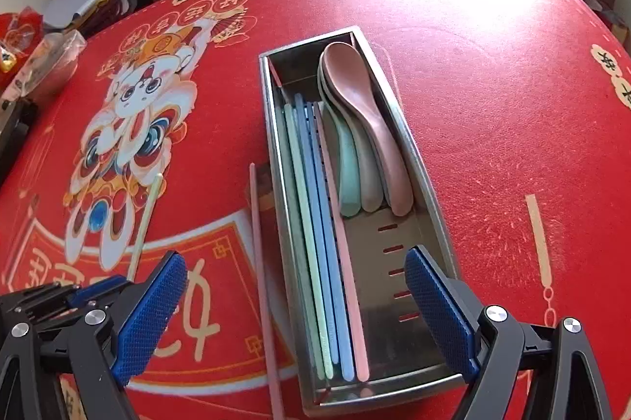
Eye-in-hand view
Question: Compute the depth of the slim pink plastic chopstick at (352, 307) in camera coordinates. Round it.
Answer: 0.18 m

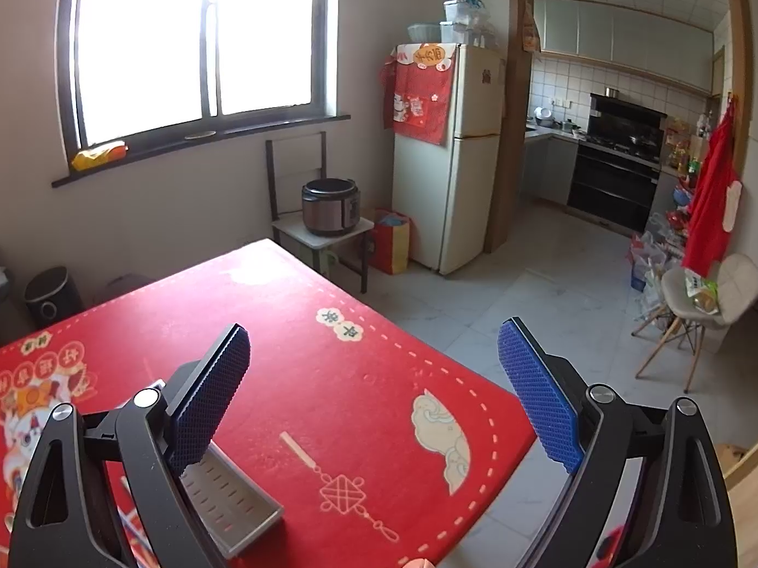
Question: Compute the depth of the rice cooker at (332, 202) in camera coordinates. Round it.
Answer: 1.48 m

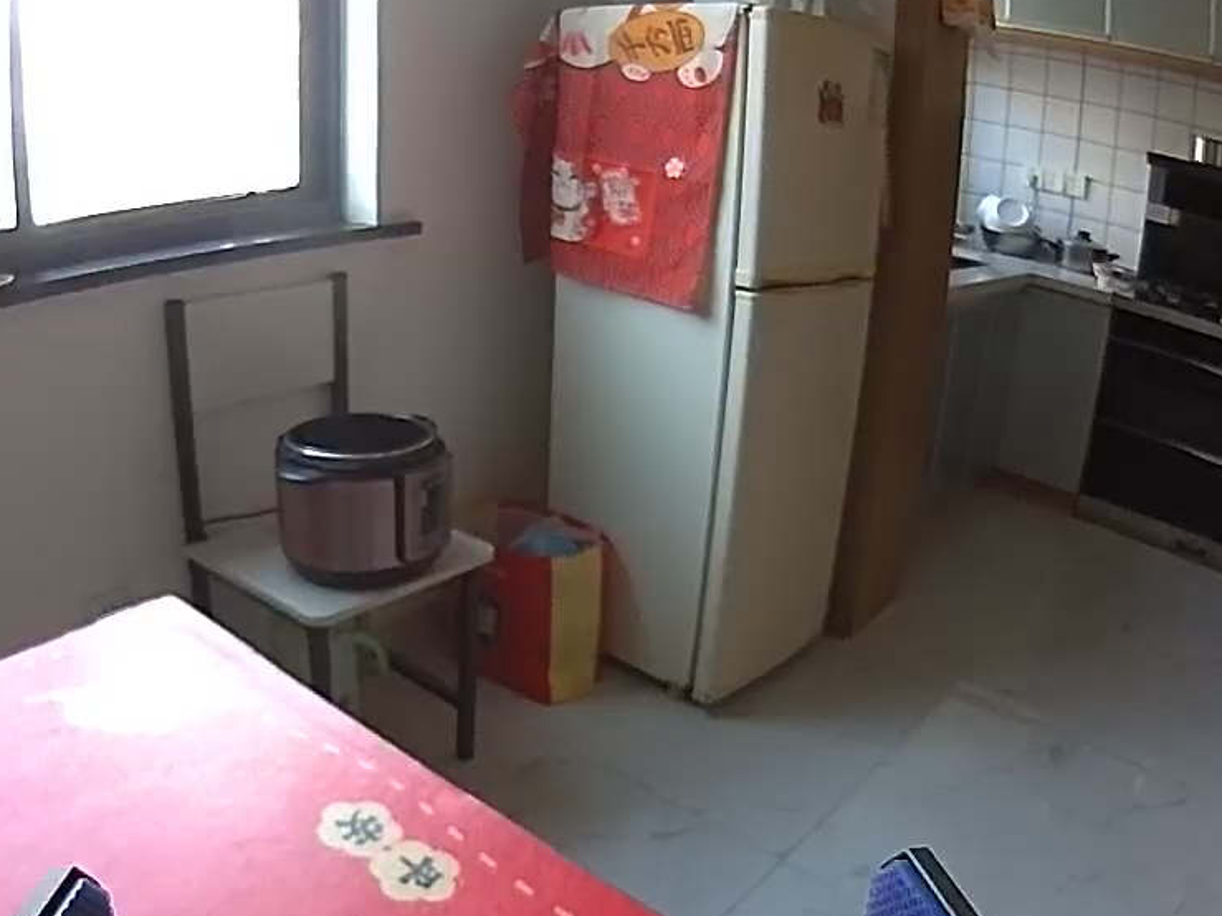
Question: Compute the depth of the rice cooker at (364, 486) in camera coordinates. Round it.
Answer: 1.48 m

